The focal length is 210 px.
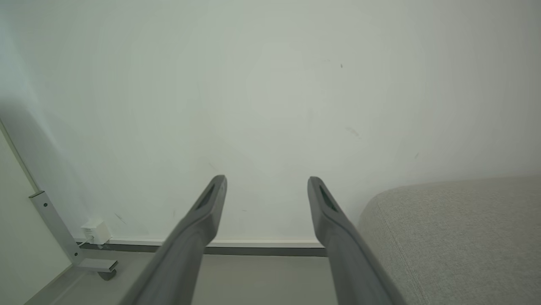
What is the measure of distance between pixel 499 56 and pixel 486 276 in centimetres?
47.2

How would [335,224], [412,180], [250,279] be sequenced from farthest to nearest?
[250,279] > [412,180] > [335,224]

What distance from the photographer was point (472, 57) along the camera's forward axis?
42.4 centimetres

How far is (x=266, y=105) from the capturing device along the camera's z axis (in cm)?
55.0

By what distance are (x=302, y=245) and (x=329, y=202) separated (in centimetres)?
66.6

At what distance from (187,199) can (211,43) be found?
0.491 meters

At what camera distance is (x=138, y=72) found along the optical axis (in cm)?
57.6

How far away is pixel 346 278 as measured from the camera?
0.066m

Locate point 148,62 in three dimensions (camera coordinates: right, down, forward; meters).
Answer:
(-0.334, -0.291, 0.560)

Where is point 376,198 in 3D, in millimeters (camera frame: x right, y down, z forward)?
(230, 63, 450)

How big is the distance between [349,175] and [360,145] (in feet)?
0.298

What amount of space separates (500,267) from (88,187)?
1.140 m

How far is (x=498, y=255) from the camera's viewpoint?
24.0 cm

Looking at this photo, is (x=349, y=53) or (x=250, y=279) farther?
(x=250, y=279)

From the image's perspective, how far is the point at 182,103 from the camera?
58.9cm

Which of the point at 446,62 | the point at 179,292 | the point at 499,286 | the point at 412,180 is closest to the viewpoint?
the point at 179,292

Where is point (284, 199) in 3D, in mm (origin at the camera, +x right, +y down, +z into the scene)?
(44, 95, 659)

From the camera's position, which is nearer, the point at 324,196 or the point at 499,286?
the point at 324,196

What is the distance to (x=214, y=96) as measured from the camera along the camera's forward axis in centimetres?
56.4

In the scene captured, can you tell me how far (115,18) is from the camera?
0.526 meters

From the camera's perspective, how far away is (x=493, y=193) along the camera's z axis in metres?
0.333

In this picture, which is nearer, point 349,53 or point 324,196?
point 324,196

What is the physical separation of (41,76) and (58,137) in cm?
20.9
